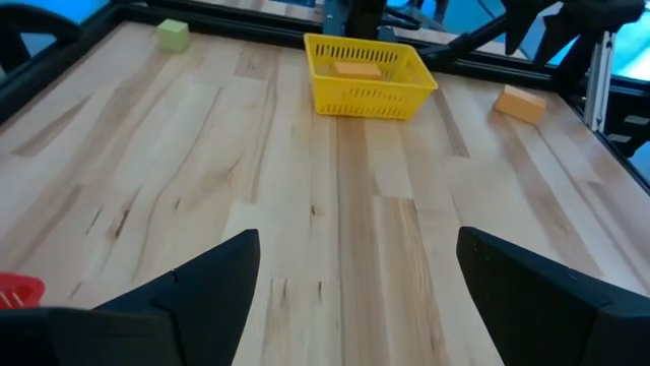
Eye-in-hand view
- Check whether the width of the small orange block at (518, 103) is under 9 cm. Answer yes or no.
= yes
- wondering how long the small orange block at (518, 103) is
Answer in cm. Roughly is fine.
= 6
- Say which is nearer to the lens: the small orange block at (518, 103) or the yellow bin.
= yellow bin
